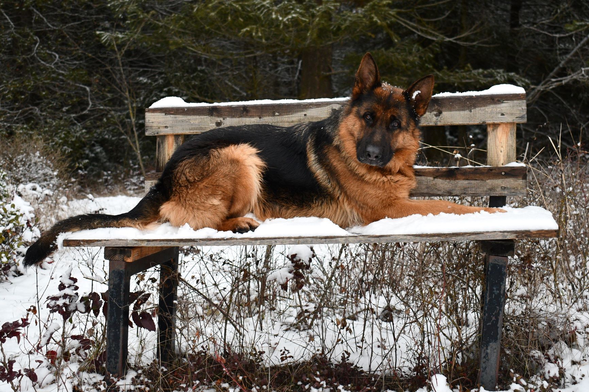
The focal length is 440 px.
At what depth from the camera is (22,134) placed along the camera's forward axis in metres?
11.5

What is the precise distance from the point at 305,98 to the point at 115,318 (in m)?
8.19

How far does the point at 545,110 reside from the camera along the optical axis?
43.0ft

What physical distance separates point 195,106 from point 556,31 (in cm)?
1192

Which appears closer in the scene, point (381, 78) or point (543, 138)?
point (381, 78)

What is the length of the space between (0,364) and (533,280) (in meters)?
4.30

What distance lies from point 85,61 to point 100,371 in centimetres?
1265

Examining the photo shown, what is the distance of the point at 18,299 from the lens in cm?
443

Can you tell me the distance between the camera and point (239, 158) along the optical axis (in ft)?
11.0

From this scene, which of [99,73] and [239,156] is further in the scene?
[99,73]

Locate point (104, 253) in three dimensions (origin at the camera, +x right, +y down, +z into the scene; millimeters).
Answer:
(-1221, 369, 2855)

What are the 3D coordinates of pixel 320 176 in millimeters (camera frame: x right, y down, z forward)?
(212, -162, 3609)

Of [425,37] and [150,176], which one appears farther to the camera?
[425,37]

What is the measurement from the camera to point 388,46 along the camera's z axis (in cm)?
1294

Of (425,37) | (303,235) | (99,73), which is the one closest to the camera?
(303,235)

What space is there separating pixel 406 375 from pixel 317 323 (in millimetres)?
753

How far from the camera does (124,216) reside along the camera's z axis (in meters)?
3.19

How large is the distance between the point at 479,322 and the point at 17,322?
3112 mm

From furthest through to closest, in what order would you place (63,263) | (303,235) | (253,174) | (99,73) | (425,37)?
(99,73)
(425,37)
(63,263)
(253,174)
(303,235)

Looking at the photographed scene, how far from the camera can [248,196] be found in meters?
3.37

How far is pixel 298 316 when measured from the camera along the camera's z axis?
388 centimetres

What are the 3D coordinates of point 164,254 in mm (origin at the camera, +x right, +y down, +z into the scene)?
(-1033, 466, 3521)

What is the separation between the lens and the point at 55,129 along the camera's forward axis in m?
12.7
